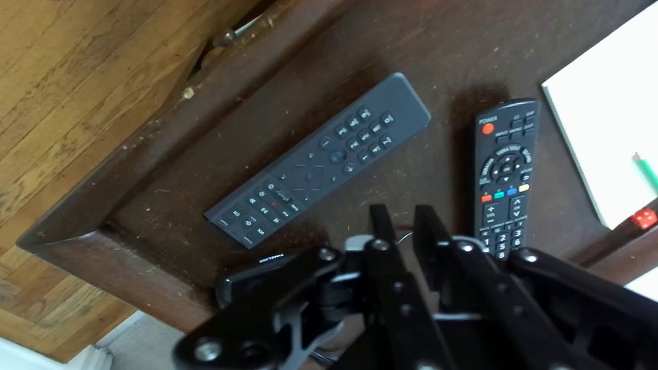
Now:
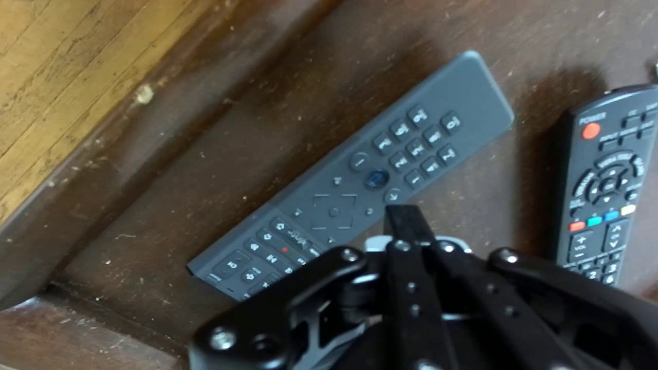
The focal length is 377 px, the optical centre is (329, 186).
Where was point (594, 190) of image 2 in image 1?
[495, 171]
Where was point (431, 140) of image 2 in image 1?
[374, 130]
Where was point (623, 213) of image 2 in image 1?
[520, 190]
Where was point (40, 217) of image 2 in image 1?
[114, 169]
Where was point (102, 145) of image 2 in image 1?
[159, 123]
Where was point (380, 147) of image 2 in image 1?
[340, 133]
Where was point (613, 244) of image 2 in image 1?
[516, 214]
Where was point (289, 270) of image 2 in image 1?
[276, 220]
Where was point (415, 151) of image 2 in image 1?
[363, 137]
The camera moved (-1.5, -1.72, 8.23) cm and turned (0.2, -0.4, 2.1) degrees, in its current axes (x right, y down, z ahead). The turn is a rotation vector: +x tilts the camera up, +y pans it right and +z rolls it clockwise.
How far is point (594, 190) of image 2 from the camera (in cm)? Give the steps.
Same point in image 1: (495, 171)
Lens distortion: small
Corrected for the turn = (495, 171) rotated by (-0.2, 0.4, -2.1) degrees = (497, 166)
Disparity in x = 497 - 594 = -97 px
Pixels from centre = 497 - 329 = 168 px
Depth = (focal length × move right - pixels from centre × move ahead) / disparity = (377 × (-1.5) - 168 × 8.23) / (-97) = (-565.5 - 1382.64) / (-97) = -1948.14 / (-97) = 20.1 cm
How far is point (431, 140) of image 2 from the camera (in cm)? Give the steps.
Same point in image 1: (374, 130)
Lens distortion: small
Corrected for the turn = (374, 130) rotated by (-0.2, 0.4, -2.1) degrees = (375, 130)
Disparity in x = 375 - 431 = -56 px
Pixels from centre = 375 - 329 = 46 px
Depth = (focal length × move right - pixels from centre × move ahead) / disparity = (377 × (-1.5) - 46 × 8.23) / (-56) = (-565.5 - 378.58) / (-56) = -944.08 / (-56) = 16.9 cm
